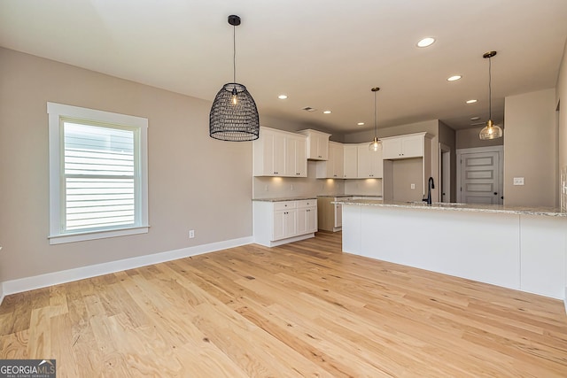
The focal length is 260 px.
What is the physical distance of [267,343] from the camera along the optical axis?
1.96 meters

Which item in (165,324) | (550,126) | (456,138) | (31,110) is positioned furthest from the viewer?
(456,138)

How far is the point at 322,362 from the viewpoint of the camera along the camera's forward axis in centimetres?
174

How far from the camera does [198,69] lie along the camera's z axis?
3.35m

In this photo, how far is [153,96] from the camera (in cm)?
393

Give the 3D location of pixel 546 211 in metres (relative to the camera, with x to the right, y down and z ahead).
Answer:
(2.69, 0.23, 2.66)

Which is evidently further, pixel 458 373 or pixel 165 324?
pixel 165 324

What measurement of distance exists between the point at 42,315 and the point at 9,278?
3.08 feet

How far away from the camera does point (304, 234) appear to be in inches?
220

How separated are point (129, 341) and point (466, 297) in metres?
3.17

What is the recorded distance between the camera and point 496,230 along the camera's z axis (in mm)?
3004

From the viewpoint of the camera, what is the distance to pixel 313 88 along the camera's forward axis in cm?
401

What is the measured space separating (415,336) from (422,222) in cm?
193

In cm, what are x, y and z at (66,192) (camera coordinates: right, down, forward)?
(-269, 4, 321)

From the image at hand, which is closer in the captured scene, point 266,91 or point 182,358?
point 182,358

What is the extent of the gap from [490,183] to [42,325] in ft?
28.5

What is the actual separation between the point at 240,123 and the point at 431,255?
3.03 metres

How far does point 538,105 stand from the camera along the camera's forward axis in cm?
414

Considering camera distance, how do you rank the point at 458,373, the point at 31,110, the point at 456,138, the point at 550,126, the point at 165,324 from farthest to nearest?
the point at 456,138 → the point at 550,126 → the point at 31,110 → the point at 165,324 → the point at 458,373

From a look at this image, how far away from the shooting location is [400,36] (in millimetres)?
2619

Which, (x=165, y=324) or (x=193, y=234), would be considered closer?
(x=165, y=324)

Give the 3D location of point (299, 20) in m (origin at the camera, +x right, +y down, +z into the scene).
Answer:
(0.14, -1.53, 2.37)

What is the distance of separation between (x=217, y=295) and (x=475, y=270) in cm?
306
